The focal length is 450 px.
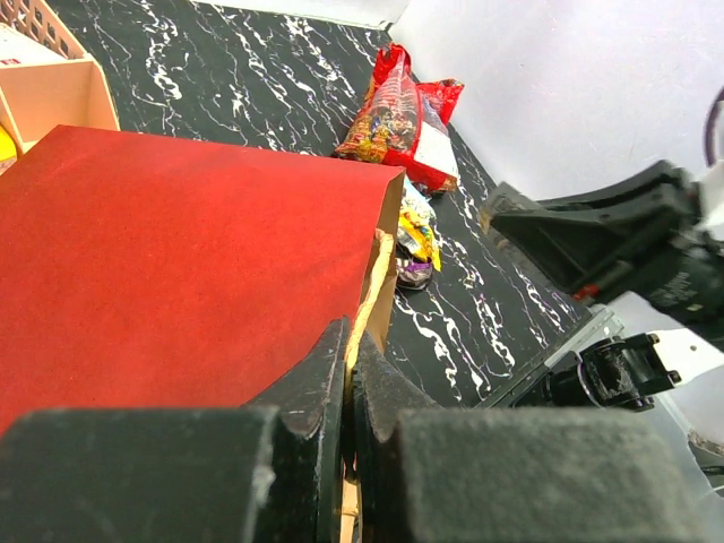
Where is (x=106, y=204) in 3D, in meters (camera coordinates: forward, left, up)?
(0.239, 0.135, 0.038)

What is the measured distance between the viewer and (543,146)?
80.0 cm

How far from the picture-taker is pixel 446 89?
69.9 centimetres

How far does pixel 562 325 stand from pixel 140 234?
2.199ft

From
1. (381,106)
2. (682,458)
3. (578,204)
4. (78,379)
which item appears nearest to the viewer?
(78,379)

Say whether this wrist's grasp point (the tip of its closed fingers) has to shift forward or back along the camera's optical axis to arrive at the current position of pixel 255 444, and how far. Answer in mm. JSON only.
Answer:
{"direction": "back", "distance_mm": 116}

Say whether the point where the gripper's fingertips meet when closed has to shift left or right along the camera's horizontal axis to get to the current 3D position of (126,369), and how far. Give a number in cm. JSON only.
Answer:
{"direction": "left", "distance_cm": 8.7}

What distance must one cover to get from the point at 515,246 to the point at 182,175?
0.245 meters

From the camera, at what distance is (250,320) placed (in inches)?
7.15

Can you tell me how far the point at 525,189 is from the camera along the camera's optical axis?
2.767ft

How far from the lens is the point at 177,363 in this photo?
17.2 cm

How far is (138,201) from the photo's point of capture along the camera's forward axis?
0.240 metres

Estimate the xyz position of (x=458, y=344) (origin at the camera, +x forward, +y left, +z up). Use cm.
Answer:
(56.9, -13.4, -8.9)

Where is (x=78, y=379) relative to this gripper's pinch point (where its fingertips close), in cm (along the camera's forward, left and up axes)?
(1.9, 10.4, -2.1)

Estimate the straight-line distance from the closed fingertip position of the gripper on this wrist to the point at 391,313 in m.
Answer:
0.391

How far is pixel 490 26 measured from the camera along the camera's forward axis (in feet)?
2.701

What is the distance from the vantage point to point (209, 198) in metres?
0.242

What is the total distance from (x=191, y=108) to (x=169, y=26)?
155 millimetres

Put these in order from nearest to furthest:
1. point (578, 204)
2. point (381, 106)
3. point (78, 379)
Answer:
point (78, 379)
point (578, 204)
point (381, 106)

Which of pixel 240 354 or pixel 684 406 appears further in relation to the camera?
pixel 684 406

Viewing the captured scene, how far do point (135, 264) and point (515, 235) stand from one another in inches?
10.37

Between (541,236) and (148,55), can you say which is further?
(148,55)

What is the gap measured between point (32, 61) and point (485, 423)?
49.2 centimetres

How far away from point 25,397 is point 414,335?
424 mm

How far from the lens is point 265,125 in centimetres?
59.6

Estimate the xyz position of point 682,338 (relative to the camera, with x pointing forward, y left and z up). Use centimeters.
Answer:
(49.3, -37.1, -7.2)

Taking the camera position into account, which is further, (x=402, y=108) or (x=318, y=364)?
(x=402, y=108)
